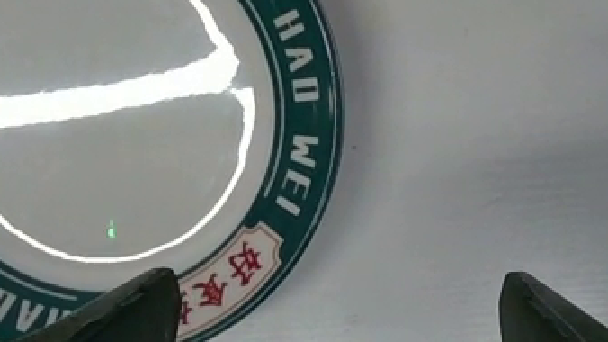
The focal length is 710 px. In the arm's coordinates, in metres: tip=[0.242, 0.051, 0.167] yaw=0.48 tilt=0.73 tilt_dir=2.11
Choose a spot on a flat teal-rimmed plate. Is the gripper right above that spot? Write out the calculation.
Flat teal-rimmed plate: pixel (80, 85)
Where the gripper would land: (373, 190)
Offset right in the picture ≈ -0.121 m
Offset up in the picture ≈ 0.044 m
Picture right, in the arm's axes = (cos(yaw), sin(yaw)) = (cos(0.48), sin(0.48)) = (0.887, 0.462)
Picture up, in the arm's axes = (-sin(yaw), cos(yaw)) = (-0.462, 0.887)
Move = offset right × picture right + offset up × picture up = -0.121 × (0.887, 0.462) + 0.044 × (-0.462, 0.887) = (-0.128, -0.017) m
Goal = tip + move = (0.242, 0.051) + (-0.128, -0.017) = (0.114, 0.034) m
Length of the move = √((-0.128)² + (-0.017)²) = 0.129 m
Lined up (within 0.02 m)? 0.129 ≥ 0.02, so no
